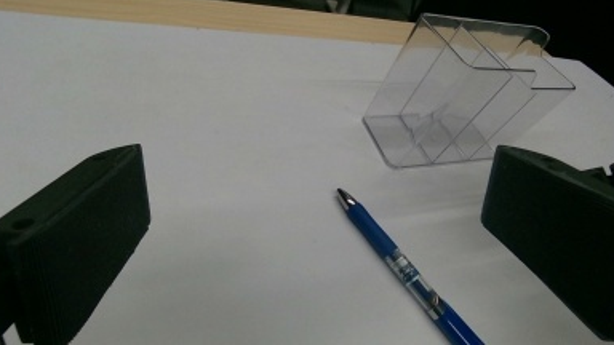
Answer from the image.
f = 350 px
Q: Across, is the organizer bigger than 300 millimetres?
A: no
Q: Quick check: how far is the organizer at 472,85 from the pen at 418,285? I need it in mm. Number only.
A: 128
